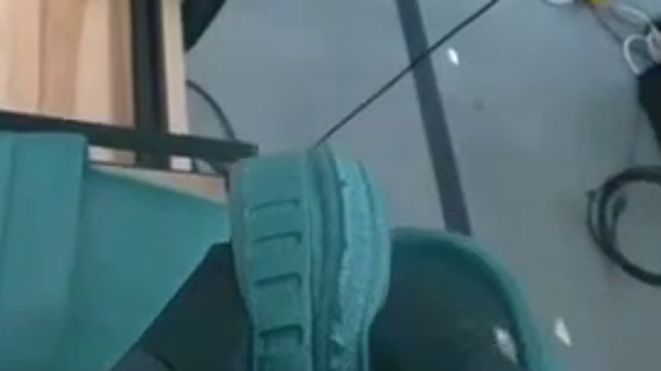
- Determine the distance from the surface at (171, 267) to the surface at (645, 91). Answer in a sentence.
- I get 2.29 m.
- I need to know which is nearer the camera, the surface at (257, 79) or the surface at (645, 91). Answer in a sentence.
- The surface at (257, 79) sits closer.
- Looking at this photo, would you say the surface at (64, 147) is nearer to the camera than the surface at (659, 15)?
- yes
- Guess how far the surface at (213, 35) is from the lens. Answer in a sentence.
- I'd estimate 1.72 m.
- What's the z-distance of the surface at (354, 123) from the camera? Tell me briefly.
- 1.81 m, roughly.
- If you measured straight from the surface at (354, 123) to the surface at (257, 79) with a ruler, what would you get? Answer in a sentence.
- I'd say 0.25 m.
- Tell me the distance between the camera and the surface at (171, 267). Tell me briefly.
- 0.30 m, roughly.
